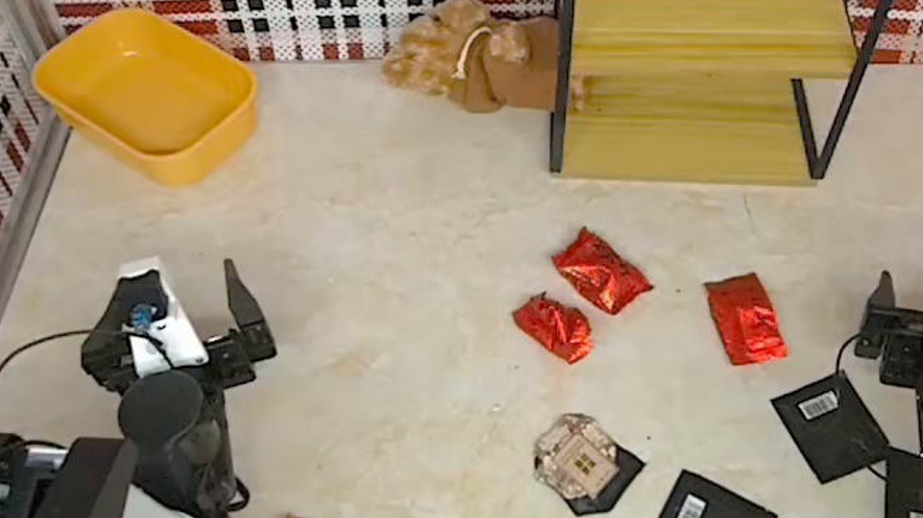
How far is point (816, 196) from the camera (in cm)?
112.7
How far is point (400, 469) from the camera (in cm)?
92.0
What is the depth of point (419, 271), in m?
1.058
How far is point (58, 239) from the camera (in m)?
1.091
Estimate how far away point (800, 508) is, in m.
0.898
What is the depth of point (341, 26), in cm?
126.9
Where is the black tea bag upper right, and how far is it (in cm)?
(829, 419), 94.8 cm
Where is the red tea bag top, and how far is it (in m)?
(592, 267), 1.032 m
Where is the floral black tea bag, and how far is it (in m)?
(581, 462), 0.919 m
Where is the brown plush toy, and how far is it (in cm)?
(488, 64), 110.9 cm
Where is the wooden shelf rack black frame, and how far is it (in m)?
(732, 28), 1.027 m
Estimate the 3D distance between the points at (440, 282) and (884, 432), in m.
0.445
